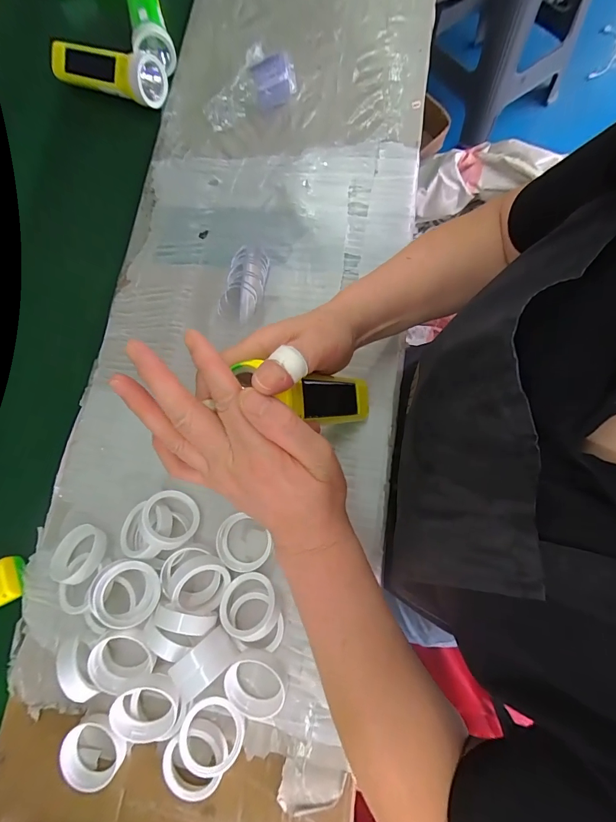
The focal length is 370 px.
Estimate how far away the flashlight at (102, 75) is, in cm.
43.5
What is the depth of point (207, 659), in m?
0.300
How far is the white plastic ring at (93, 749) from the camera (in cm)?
33.5
